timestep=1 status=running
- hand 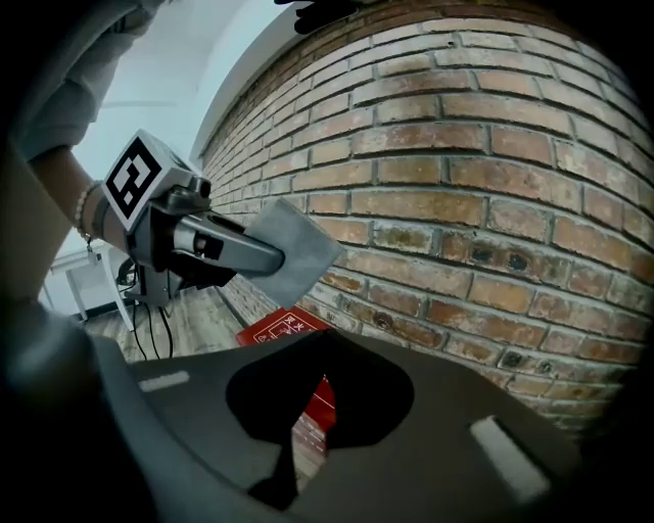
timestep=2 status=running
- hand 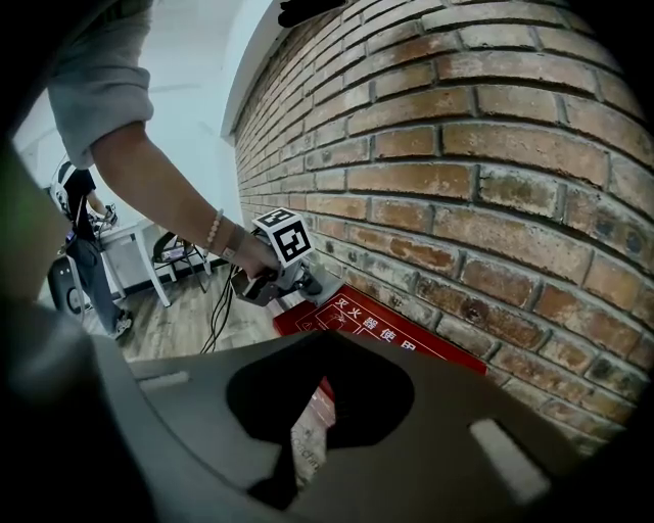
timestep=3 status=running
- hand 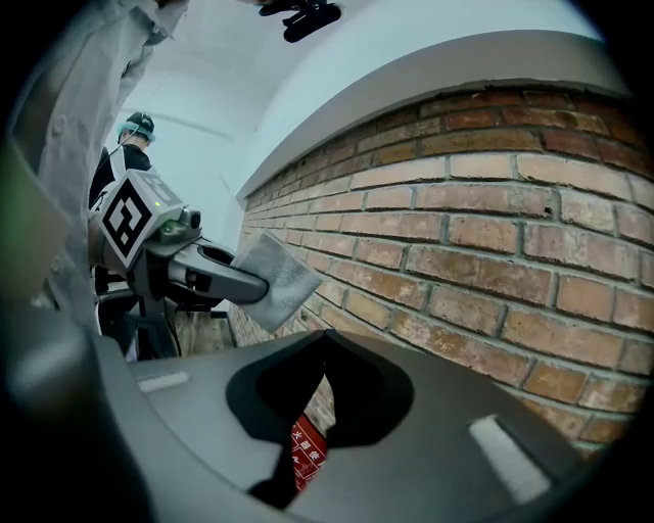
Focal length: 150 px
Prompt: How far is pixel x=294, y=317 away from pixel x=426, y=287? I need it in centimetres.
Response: 42.0

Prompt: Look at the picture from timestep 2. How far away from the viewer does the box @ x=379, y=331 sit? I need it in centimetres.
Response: 25.2

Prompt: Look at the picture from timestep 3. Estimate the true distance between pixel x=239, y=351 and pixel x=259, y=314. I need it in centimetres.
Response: 11.2

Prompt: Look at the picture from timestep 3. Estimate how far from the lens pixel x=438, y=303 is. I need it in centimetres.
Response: 20.9

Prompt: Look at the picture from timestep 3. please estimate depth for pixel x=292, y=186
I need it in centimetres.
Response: 67.6

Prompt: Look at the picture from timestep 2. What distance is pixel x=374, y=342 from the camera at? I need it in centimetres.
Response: 7.9

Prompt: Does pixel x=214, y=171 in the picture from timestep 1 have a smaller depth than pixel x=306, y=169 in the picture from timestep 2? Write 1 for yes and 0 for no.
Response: 0

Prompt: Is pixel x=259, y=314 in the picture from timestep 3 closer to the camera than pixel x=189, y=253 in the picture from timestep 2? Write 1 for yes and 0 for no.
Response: 1

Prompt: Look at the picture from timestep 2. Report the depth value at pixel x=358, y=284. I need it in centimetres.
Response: 38.3

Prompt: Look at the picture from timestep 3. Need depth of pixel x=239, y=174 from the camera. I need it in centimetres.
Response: 151.0

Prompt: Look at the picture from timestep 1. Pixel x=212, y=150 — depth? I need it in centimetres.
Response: 91.1

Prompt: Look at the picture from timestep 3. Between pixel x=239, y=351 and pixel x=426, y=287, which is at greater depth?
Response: pixel x=426, y=287

